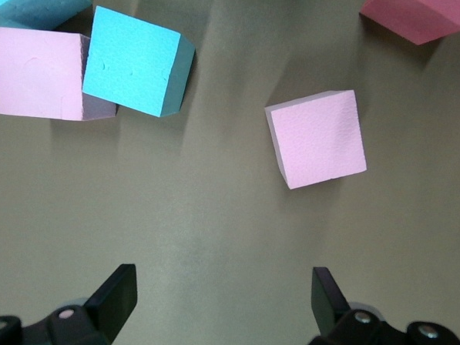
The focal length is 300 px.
in the cam frame, jaws up or down toward the sky blue block @ (139,61)
Up

What move in the plane normal to the approach direction makes the tool tip face the pink block @ (39,65) head-on?
5.3 inches left, 5.2 inches up

How far is the pink block @ (39,65) from where the picture was taken?
8.2 inches

Must the jaws be moved left so they line up with the sky blue block @ (139,61)?
Yes

Ignoring left-right and up-down, how far ahead of the fingers along the approach axis is the sky blue block @ (139,61)?
2.1 inches

what's the side-to-side gap from the fingers to the red block @ (423,11)
5.2 inches right

How much approach distance remains between the fingertips and the red block @ (423,11)?
2.1 inches

